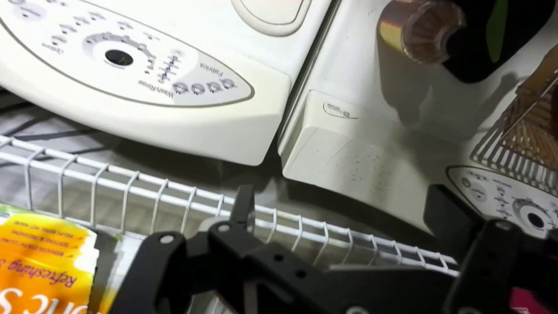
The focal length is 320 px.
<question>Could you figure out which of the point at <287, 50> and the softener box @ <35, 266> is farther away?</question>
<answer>point at <287, 50></answer>
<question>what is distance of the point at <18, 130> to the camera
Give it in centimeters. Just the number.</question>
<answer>73.2</answer>
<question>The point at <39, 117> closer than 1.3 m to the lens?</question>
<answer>Yes</answer>
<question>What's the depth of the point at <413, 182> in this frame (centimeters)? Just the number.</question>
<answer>52.0</answer>
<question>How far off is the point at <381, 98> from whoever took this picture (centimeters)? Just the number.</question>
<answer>53.4</answer>
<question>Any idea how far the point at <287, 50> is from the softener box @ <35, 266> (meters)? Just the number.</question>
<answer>0.413</answer>
